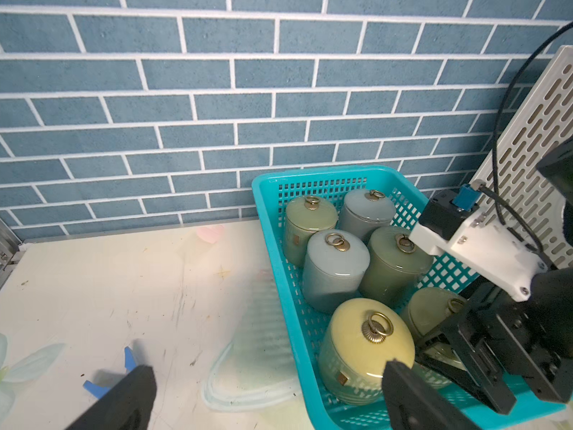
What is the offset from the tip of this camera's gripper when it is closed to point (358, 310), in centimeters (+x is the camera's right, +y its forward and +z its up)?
(8.0, 15.8, -3.7)

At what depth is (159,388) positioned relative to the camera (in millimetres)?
262

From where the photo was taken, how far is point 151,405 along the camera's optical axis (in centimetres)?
7.9

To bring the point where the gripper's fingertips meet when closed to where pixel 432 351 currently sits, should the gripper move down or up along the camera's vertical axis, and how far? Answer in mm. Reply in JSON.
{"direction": "down", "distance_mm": 70}

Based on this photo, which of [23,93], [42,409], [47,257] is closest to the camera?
[42,409]

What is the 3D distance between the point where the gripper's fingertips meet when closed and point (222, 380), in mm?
238

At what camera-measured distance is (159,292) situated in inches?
13.89

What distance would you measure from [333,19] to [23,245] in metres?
0.631

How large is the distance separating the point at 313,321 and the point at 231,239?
20.2 centimetres

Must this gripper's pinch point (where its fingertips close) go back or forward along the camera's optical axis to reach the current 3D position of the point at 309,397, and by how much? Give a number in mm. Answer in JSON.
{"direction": "forward", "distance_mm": 90}

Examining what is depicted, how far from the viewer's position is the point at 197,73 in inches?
13.57

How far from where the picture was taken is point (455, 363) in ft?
0.752

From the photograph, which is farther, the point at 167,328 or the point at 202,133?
the point at 202,133

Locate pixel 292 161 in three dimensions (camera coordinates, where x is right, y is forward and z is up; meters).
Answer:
(0.008, 0.473, 0.094)

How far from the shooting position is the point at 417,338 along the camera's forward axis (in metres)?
0.250

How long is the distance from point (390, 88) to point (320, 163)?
0.528 feet

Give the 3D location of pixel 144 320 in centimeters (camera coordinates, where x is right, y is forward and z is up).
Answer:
(-20.4, 32.0, -14.0)

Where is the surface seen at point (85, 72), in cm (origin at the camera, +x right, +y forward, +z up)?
(-26.9, 31.1, 17.7)

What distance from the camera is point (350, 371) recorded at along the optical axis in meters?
0.218

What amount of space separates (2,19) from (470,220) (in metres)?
0.524

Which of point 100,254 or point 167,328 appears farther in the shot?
point 100,254

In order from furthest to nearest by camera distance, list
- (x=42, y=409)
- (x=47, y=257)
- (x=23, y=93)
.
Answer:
1. (x=47, y=257)
2. (x=23, y=93)
3. (x=42, y=409)

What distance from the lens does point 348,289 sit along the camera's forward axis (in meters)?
0.314

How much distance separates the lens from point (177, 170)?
425 mm

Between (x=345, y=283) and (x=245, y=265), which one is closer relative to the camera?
(x=345, y=283)

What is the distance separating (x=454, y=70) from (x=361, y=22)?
19.4cm

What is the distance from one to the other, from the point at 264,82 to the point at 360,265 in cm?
28.6
